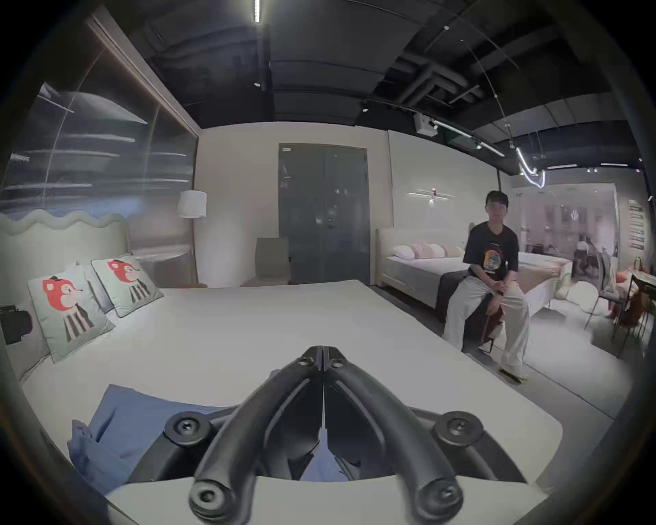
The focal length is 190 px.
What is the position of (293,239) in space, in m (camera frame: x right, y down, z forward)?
(-0.520, -0.365, 2.884)

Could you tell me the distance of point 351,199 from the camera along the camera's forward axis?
2.966 m

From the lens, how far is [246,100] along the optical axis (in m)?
2.353

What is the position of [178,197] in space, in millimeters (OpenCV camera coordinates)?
(-2029, -905, 2032)

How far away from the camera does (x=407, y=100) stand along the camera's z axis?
256.4cm

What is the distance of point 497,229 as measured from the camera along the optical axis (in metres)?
1.090

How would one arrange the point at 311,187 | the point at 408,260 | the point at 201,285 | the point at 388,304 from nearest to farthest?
the point at 388,304
the point at 201,285
the point at 408,260
the point at 311,187

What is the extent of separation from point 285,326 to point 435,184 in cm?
379.1

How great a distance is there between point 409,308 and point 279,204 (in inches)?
90.01

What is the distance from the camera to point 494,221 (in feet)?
3.573

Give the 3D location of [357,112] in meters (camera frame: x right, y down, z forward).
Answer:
(0.453, -2.322, 2.382)

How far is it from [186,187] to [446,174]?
4.640 meters

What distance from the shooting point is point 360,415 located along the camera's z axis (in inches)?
2.28

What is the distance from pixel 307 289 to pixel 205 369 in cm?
86.6

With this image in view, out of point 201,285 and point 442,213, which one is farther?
point 442,213

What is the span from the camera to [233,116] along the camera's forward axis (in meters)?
2.371

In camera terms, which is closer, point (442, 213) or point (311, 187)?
point (311, 187)

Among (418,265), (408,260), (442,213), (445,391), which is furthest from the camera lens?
(442,213)

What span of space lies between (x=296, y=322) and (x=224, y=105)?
12.244 ft

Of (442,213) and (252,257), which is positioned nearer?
(252,257)

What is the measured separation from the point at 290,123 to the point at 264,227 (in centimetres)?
176.5

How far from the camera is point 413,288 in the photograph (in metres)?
2.153

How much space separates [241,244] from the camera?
8.933ft
